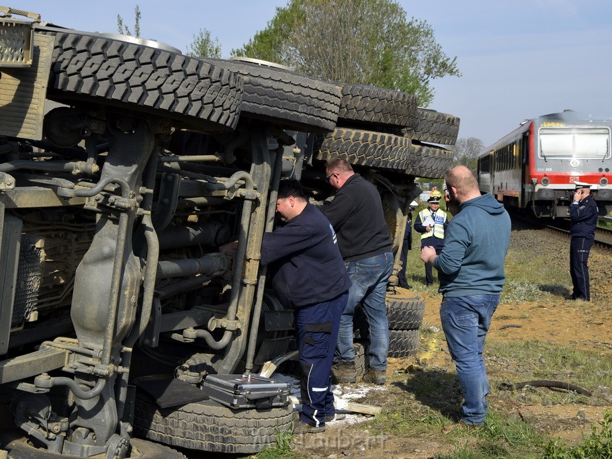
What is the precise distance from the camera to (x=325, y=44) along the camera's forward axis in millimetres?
31007

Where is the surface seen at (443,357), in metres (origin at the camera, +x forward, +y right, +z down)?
(7.50, 1.33, 1.24)

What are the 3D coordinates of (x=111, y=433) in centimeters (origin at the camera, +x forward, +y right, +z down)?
(377, -94, 98)

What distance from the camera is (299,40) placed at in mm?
31400

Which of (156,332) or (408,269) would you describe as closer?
(156,332)

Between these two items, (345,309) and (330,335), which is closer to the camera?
(330,335)

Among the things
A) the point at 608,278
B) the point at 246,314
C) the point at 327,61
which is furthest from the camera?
the point at 327,61

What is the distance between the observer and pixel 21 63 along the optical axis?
322 cm

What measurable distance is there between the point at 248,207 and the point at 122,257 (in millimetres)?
1273

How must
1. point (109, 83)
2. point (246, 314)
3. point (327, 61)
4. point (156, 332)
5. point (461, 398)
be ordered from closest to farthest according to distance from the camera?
1. point (109, 83)
2. point (156, 332)
3. point (246, 314)
4. point (461, 398)
5. point (327, 61)

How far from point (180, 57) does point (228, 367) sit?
208cm

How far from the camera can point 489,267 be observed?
5.01m

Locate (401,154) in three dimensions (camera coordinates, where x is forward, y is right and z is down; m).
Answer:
(7.21, 0.88, -0.70)

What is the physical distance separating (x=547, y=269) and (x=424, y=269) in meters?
2.58

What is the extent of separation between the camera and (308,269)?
16.3ft

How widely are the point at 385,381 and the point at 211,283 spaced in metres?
1.99

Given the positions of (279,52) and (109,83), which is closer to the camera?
(109,83)

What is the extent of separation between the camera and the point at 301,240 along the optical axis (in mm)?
4904

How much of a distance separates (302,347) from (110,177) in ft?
6.39

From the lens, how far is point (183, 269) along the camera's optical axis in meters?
4.33

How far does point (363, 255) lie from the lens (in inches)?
245

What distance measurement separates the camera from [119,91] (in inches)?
132

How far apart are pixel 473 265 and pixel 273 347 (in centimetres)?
156
